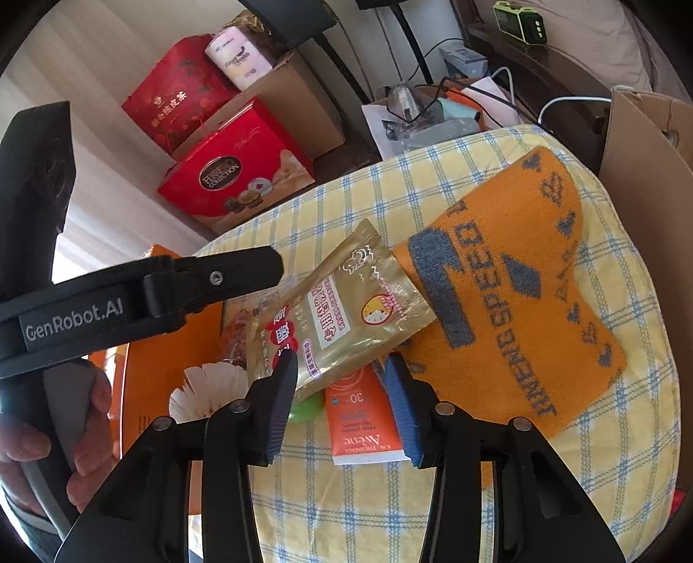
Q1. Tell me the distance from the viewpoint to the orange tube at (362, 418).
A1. Depth: 5 inches.

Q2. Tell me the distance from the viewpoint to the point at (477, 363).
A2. Depth: 5 inches.

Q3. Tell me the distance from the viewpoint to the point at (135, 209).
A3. Depth: 16 inches.

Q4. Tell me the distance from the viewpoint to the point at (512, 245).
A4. Depth: 4 inches.

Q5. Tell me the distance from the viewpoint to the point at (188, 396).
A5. Depth: 6 inches.

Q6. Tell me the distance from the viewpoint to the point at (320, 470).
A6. Depth: 6 inches.

